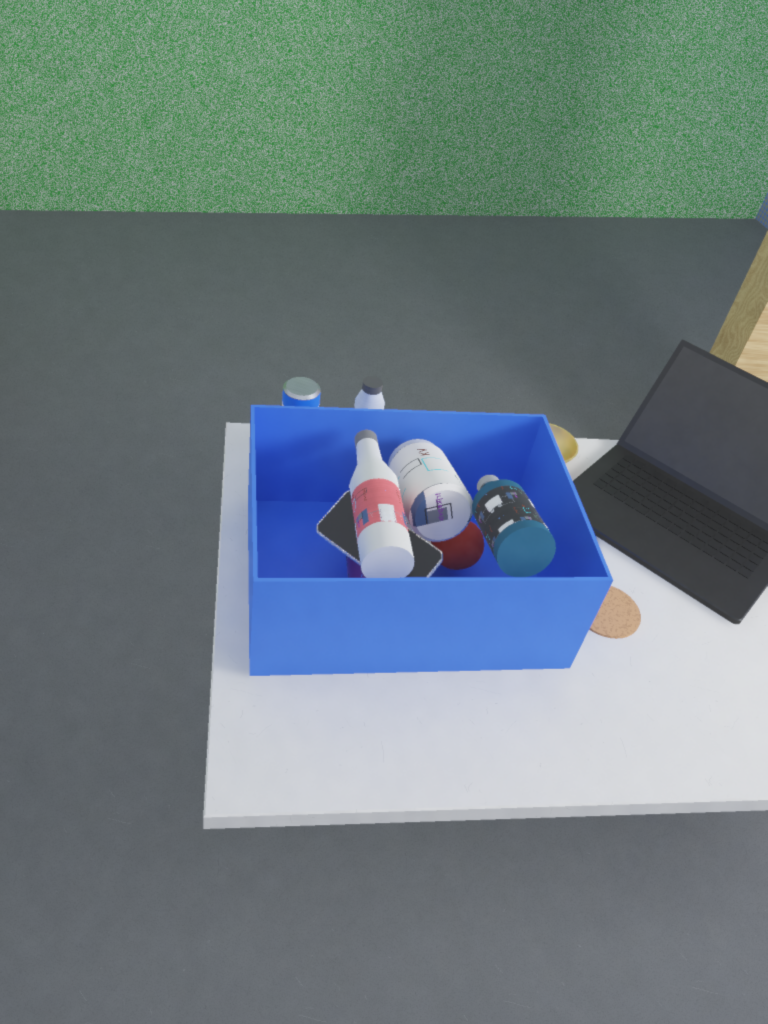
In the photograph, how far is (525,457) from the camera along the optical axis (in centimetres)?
119.6

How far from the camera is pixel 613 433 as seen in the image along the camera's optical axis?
8.843 feet

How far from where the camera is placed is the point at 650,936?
5.132 feet

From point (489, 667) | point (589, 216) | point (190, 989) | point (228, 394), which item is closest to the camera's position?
point (489, 667)

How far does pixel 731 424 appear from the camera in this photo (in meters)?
1.309

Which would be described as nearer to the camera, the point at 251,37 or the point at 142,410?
the point at 142,410

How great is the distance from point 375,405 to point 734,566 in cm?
57.4

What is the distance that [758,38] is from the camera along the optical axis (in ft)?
11.506

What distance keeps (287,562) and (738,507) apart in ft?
2.329

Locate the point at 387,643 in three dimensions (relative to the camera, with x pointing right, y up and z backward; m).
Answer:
(0.004, -0.153, -0.972)

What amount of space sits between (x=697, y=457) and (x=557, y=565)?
15.66 inches

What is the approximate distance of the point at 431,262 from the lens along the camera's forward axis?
3.366 meters

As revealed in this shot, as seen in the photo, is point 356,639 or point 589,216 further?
point 589,216

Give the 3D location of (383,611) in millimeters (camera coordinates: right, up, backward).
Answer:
(-1, -111, -929)

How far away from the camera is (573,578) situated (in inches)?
36.74

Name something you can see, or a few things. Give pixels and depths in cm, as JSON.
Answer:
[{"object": "jar", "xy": [430, 491], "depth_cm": 100.9}]

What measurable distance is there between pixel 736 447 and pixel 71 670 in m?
1.393

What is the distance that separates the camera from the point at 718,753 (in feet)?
3.267
